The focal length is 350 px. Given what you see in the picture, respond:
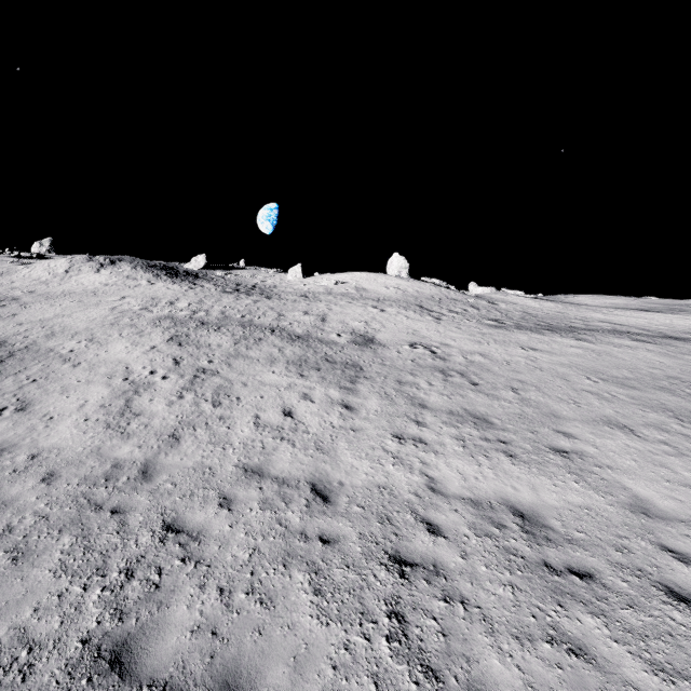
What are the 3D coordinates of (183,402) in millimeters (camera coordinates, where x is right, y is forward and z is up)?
(-5515, 11727, -1924)

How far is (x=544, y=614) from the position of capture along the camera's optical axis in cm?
483

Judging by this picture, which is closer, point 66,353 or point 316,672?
point 316,672

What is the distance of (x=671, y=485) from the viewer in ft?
25.5

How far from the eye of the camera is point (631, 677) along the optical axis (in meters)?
4.09

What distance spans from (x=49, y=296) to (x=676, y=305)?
65677 millimetres

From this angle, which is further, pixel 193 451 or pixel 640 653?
pixel 193 451

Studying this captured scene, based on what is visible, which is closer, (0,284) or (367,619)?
(367,619)

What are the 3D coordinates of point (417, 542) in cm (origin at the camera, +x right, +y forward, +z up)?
(127, 610, -348)

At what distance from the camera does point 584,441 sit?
9.55 metres

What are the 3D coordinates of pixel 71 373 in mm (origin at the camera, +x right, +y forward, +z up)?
(-11060, 13961, -1113)

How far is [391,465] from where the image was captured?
842cm

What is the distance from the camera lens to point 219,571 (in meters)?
5.40

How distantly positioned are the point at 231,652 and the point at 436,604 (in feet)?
9.19

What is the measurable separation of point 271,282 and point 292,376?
3714 cm

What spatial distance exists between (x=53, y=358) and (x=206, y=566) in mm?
14995

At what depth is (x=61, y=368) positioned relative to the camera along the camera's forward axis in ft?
47.1

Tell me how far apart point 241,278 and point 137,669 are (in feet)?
164

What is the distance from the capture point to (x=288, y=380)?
13.7 m

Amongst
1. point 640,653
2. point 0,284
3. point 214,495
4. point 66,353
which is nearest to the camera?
point 640,653

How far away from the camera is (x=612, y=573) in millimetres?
5520

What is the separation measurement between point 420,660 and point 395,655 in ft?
0.99

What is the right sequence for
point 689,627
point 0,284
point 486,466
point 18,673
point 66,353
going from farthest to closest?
point 0,284, point 66,353, point 486,466, point 689,627, point 18,673
